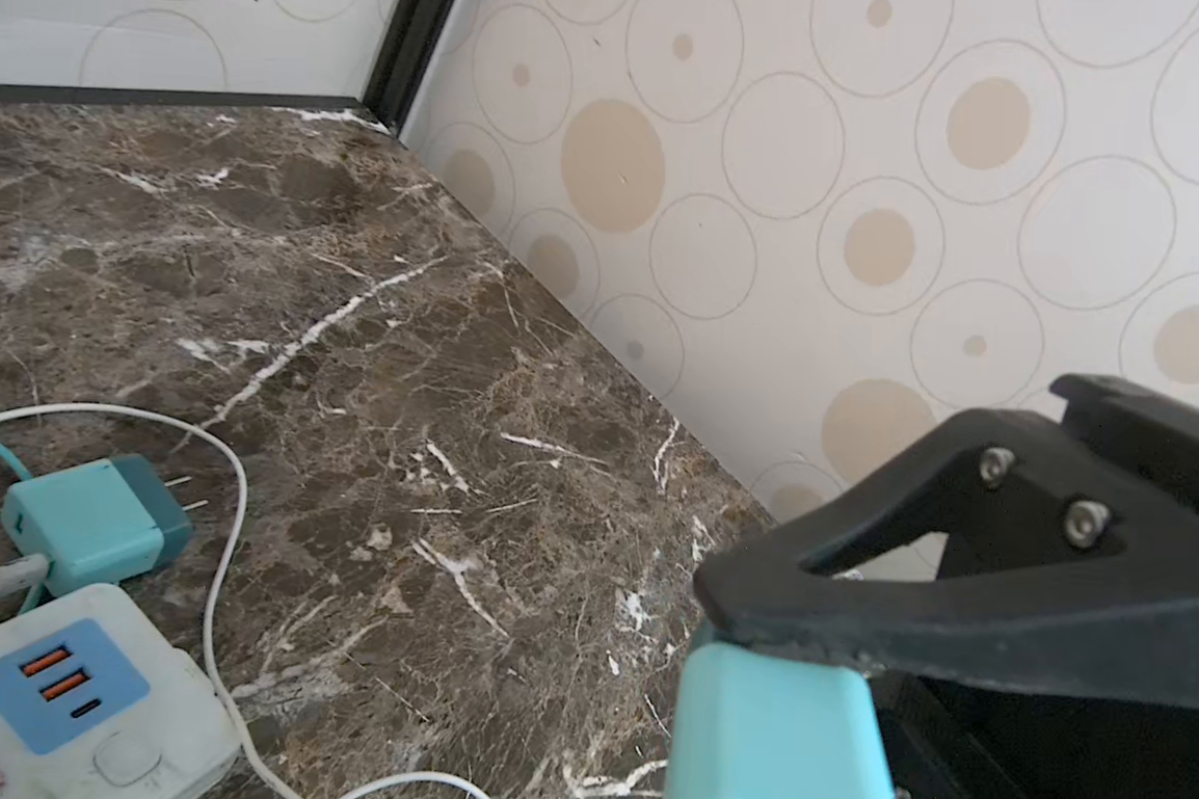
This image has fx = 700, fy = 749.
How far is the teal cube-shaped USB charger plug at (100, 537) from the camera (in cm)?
26.6
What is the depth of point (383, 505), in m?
0.381
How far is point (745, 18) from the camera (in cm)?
55.3
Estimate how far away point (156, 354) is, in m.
0.352
